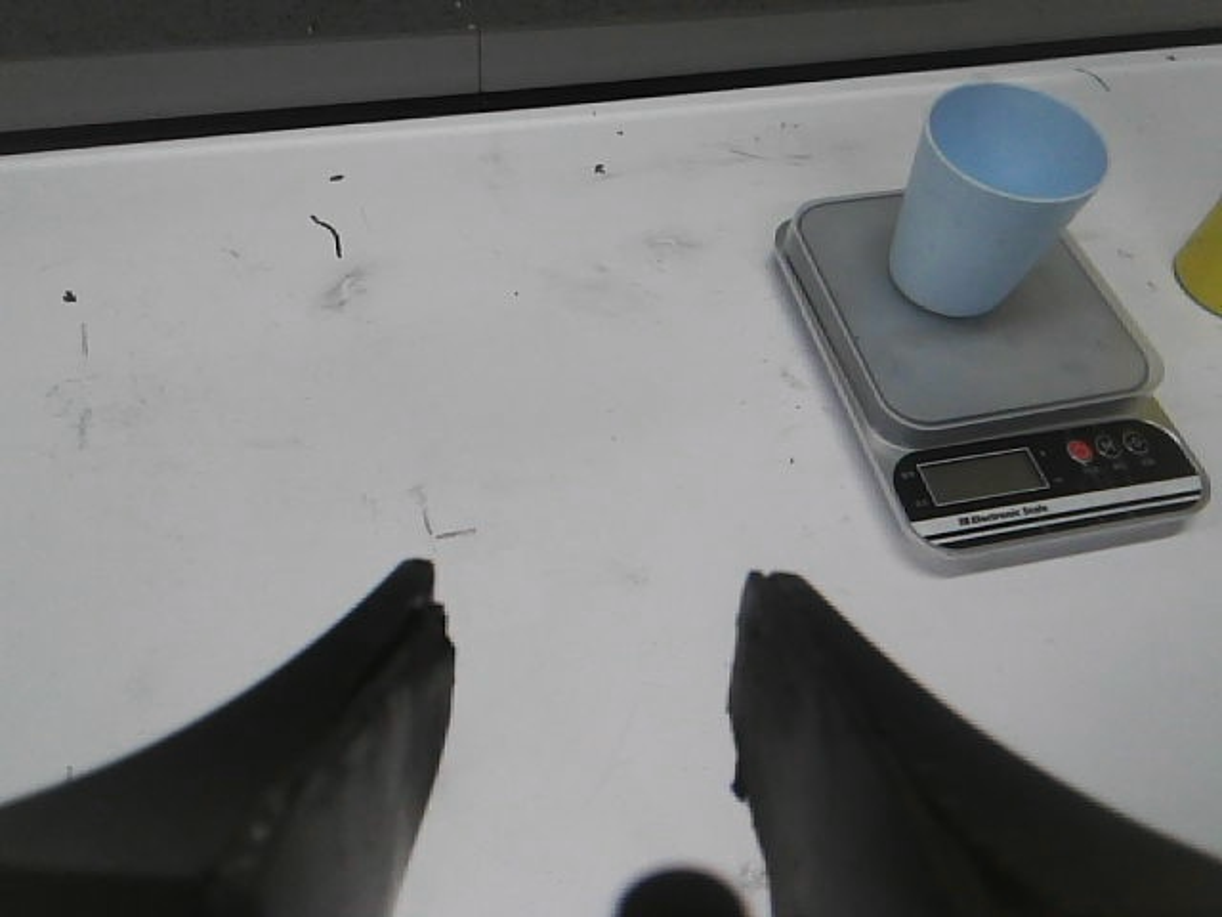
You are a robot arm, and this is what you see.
**Question:** How much is the width of the cup seen at (991, 193)? Tell me briefly.
**Answer:** In reality, the cup seen at (991, 193) is 6.4 centimeters wide.

**Question:** Estimate the camera's range to the cup seen at (991, 193). Tell me briefly.
**Answer:** The cup seen at (991, 193) is at a depth of 36.8 centimeters.

**Question:** What would the cup seen at (991, 193) measure tip to tip? Tell me briefly.
**Answer:** Taking its longest dimension, the cup seen at (991, 193) measures about 9.9 centimeters.

